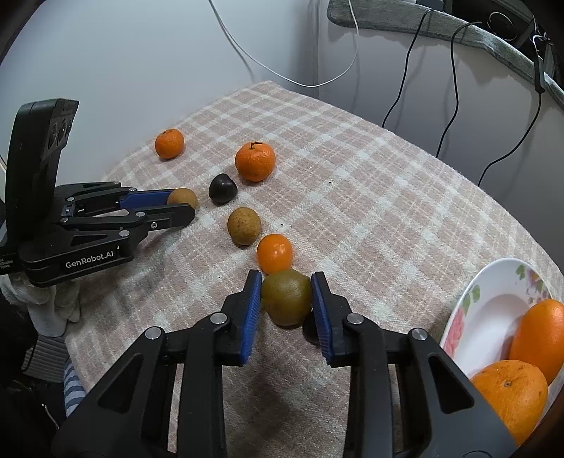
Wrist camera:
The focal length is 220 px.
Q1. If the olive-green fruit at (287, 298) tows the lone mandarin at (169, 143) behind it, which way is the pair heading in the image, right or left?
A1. Right

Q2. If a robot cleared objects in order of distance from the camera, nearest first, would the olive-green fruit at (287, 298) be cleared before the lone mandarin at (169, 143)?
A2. Yes

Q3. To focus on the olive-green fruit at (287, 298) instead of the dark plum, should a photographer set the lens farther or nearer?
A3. Nearer

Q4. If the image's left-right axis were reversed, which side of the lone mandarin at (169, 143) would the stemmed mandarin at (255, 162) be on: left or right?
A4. Left

